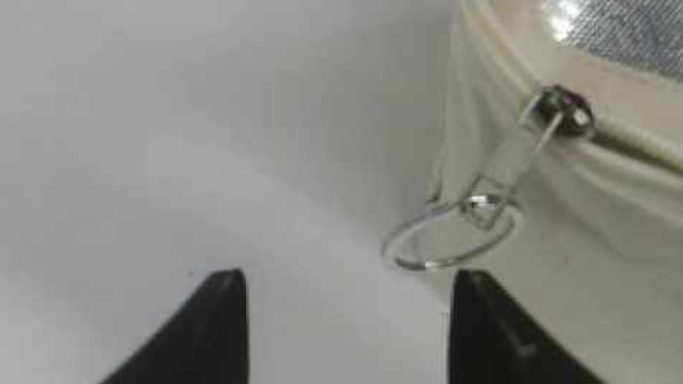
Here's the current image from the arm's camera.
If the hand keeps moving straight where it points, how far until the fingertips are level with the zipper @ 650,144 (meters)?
0.020 m.
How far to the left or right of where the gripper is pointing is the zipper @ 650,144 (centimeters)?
5.4 cm to the right.
